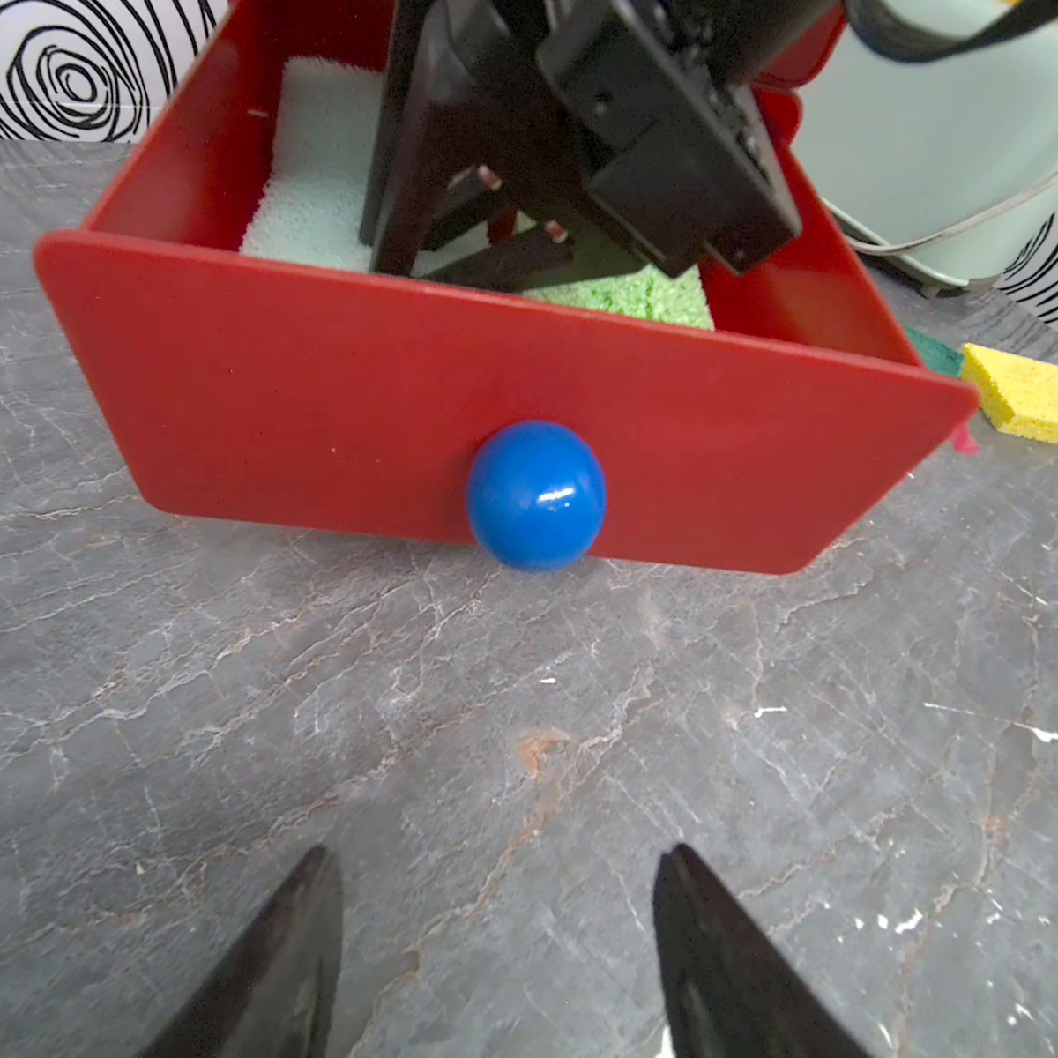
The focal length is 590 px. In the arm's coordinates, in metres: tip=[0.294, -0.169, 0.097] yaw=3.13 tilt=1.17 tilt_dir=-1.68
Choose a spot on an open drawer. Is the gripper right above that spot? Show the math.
Open drawer: at (349, 384)
Going straight down, the gripper lands at: (417, 950)
Offset right in the picture ≈ -0.036 m
Offset up in the picture ≈ 0.075 m
Picture right, in the arm's axes = (cos(yaw), sin(yaw)) = (cos(3.13), sin(3.13)) = (-1.000, 0.012)
Picture up, in the arm's axes = (-sin(yaw), cos(yaw)) = (-0.012, -1.000)
Move = offset right × picture right + offset up × picture up = -0.036 × (-1.000, 0.012) + 0.075 × (-0.012, -1.000) = (0.035, -0.075) m
Target = tip + move = (0.294, -0.169) + (0.035, -0.075) = (0.329, -0.244) m
Length of the move = √(0.035² + (-0.075)²) = 0.083 m
Lined up (within 0.02 m)? 0.083 ≥ 0.02, so no
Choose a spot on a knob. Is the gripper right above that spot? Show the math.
Knob: at (535, 494)
Going straight down, the gripper lands at: (417, 950)
Offset right in the picture ≈ 0.002 m
Offset up in the picture ≈ 0.057 m
Picture right, in the arm's axes = (cos(yaw), sin(yaw)) = (cos(3.13), sin(3.13)) = (-1.000, 0.012)
Picture up, in the arm's axes = (-sin(yaw), cos(yaw)) = (-0.012, -1.000)
Move = offset right × picture right + offset up × picture up = 0.002 × (-1.000, 0.012) + 0.057 × (-0.012, -1.000) = (-0.003, -0.057) m
Target = tip + move = (0.294, -0.169) + (-0.003, -0.057) = (0.291, -0.226) m
Length of the move = √((-0.003)² + (-0.057)²) = 0.057 m
Lined up (within 0.02 m)? 0.057 ≥ 0.02, so no
